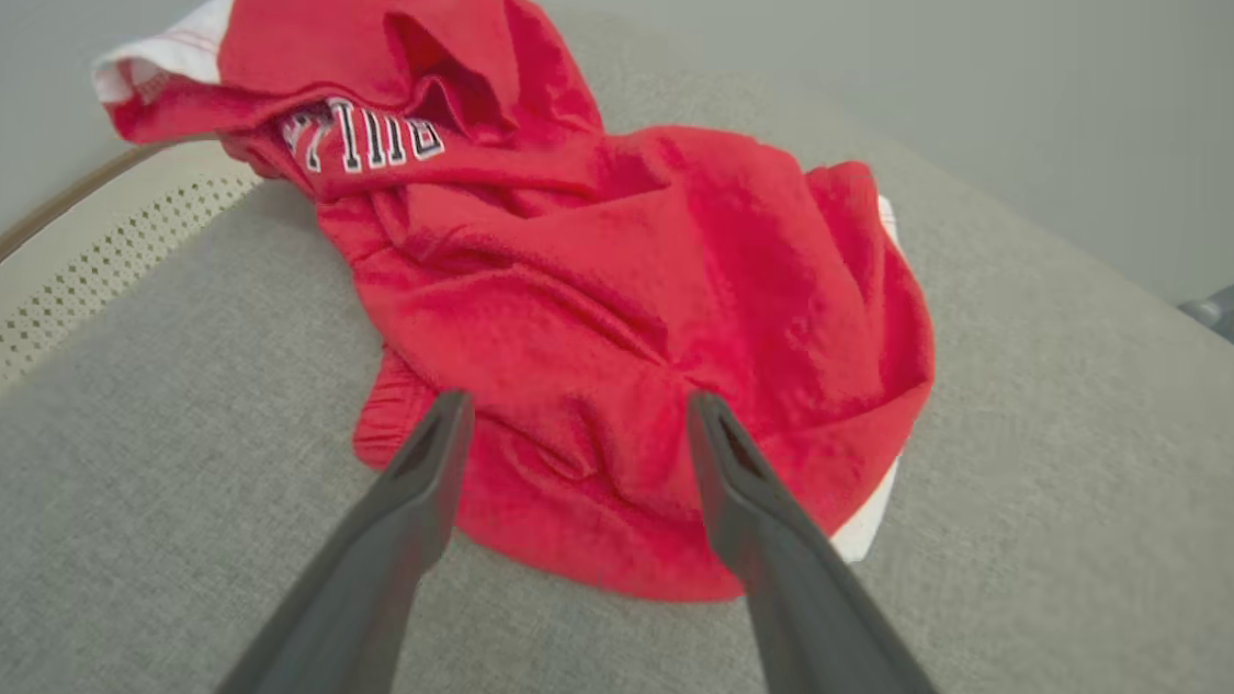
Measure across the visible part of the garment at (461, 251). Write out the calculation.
Physical size ≈ 26.4 cm
Edges: (97, 72), (894, 464)
Size in pixels = √((894 − 97)² + (464 − 72)²) = 888 px
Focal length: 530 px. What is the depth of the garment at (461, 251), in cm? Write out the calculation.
Depth = focal length × physical size / size in pixels = 530 × 26.4 / 888 = 15.8 cm
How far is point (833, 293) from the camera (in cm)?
16.9
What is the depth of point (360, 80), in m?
0.171
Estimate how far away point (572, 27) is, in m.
0.314
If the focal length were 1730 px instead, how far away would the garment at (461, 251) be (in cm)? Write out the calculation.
Depth = focal length × physical size / size in pixels = 1730 × 26.4 / 888 = 51.4 cm
